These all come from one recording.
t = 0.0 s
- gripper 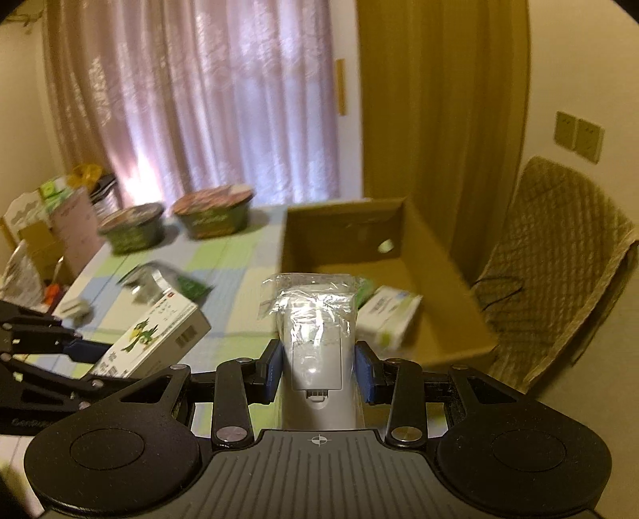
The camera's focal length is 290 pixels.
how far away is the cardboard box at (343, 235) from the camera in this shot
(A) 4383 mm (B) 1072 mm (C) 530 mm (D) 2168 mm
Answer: C
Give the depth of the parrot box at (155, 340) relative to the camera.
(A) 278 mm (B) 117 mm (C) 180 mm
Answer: C
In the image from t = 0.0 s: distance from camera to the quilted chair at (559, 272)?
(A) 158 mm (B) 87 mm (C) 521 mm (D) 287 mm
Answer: C
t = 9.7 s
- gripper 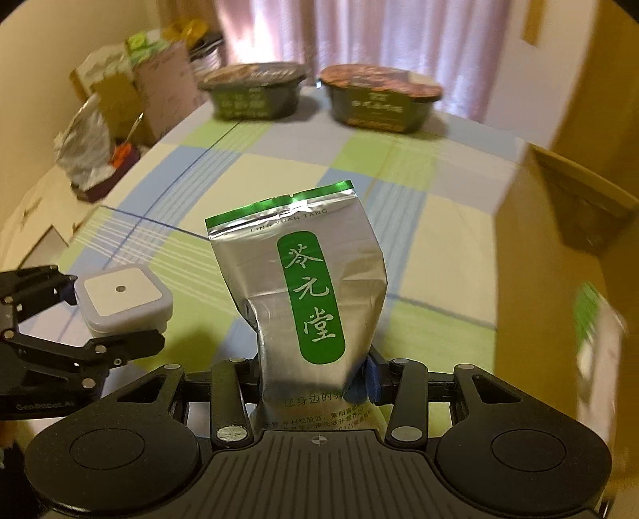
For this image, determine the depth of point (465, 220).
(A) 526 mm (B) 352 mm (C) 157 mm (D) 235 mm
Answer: B
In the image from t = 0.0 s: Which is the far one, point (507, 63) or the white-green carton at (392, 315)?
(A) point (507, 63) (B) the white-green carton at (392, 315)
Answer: A
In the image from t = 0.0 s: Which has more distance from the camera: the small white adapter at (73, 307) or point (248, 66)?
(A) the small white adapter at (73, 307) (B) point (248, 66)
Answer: B
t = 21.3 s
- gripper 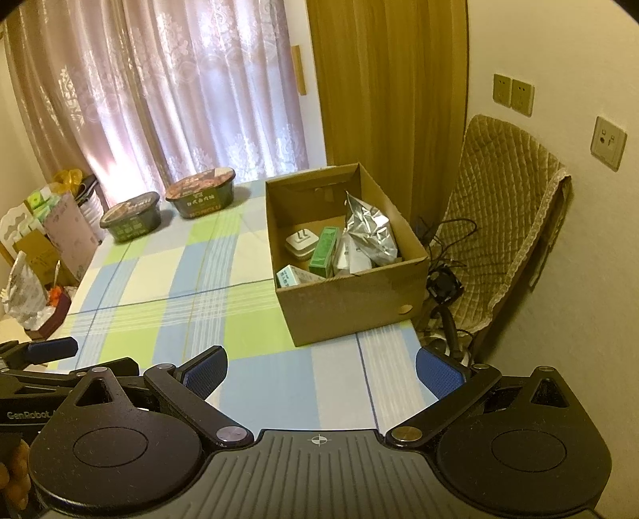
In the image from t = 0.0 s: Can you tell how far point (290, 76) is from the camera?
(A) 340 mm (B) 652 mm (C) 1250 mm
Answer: C
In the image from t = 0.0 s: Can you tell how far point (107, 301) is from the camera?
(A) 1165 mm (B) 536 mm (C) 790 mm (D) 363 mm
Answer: B
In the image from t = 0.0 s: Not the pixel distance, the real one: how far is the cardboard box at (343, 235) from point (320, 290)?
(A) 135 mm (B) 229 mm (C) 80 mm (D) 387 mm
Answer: D
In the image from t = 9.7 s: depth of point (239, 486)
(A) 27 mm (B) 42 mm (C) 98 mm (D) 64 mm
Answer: B
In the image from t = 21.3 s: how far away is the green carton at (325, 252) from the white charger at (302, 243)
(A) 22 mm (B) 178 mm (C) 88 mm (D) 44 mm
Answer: C
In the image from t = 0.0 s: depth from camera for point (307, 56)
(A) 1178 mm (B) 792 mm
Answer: A
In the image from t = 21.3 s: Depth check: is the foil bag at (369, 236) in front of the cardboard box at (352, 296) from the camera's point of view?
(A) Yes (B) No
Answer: B
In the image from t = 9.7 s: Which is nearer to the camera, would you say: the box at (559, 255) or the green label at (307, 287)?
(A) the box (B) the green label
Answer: B
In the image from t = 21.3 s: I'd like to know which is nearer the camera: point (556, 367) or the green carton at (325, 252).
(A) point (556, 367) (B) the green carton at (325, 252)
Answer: B
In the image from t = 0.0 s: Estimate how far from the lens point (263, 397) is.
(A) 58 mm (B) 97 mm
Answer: B
